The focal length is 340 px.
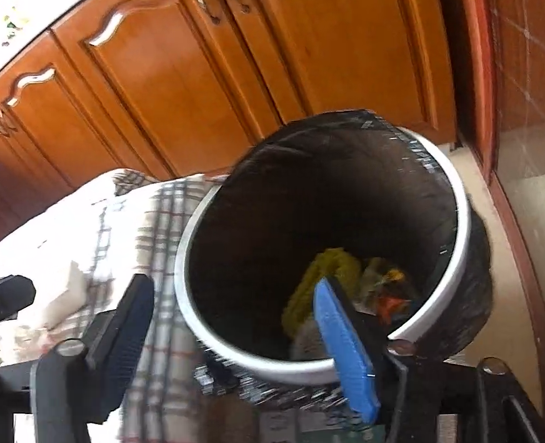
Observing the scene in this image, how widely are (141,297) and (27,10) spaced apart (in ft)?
4.541

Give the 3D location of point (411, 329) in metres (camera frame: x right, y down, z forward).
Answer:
(0.070, 0.054, 0.154)

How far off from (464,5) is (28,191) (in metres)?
1.612

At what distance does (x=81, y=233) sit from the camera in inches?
14.37

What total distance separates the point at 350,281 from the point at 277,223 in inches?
4.17

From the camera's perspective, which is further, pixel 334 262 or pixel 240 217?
pixel 334 262

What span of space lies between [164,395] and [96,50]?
833mm

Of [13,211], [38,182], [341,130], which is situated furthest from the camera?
[13,211]

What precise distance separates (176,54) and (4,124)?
75.8 centimetres

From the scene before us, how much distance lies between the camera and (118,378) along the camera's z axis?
3.08 inches

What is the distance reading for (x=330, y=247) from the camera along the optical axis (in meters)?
0.353

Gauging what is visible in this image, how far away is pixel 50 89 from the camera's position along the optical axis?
800mm

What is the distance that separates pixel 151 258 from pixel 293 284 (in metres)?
0.139

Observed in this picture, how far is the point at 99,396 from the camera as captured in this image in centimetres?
6.6

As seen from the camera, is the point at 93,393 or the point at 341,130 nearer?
the point at 93,393

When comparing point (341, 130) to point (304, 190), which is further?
point (304, 190)

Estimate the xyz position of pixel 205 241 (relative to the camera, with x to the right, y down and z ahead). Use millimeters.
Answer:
(-52, 16, 264)

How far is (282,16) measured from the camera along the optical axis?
2.086ft

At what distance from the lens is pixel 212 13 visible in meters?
0.633

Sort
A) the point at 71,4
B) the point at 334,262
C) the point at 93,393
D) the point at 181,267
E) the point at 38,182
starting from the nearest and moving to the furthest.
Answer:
the point at 93,393 → the point at 181,267 → the point at 334,262 → the point at 71,4 → the point at 38,182

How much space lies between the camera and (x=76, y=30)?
66.1cm

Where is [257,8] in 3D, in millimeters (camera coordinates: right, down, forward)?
(-21, -447, 624)

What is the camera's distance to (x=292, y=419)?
0.357 m
